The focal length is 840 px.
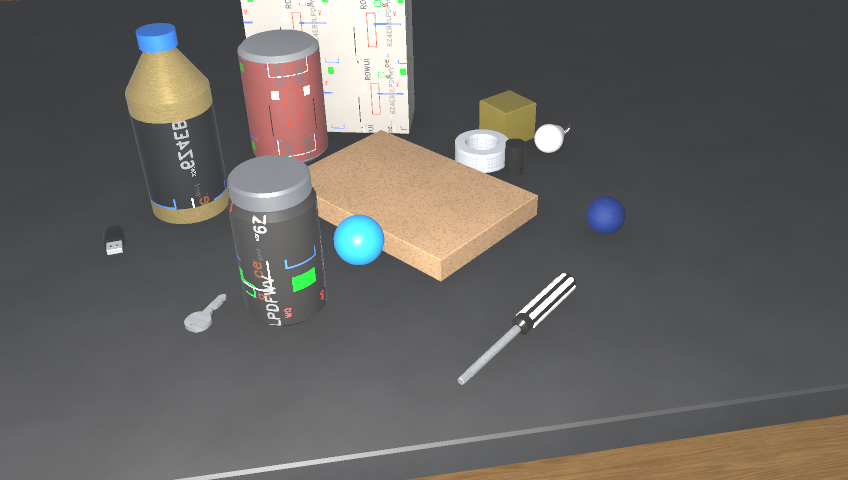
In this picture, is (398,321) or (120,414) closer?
(120,414)

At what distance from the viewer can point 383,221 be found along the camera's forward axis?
67.9 centimetres

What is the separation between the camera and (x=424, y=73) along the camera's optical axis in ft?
3.193

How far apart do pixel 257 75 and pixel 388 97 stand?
0.139m

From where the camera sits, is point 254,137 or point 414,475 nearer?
point 414,475

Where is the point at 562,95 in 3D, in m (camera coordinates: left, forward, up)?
(-0.151, 0.917, 0.158)

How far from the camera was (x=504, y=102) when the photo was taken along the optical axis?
2.674 feet

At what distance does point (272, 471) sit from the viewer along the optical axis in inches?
19.71

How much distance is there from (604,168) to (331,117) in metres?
0.275

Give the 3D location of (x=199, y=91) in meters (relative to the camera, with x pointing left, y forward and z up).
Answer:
(0.180, 0.672, 0.119)

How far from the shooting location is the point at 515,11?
1.139 meters

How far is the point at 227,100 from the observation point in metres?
0.924

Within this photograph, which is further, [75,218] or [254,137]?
[254,137]

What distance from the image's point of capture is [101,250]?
69.0cm

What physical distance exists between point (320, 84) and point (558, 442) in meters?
0.413

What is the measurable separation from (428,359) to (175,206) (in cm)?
27.6

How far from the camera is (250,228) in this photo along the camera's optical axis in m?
0.553
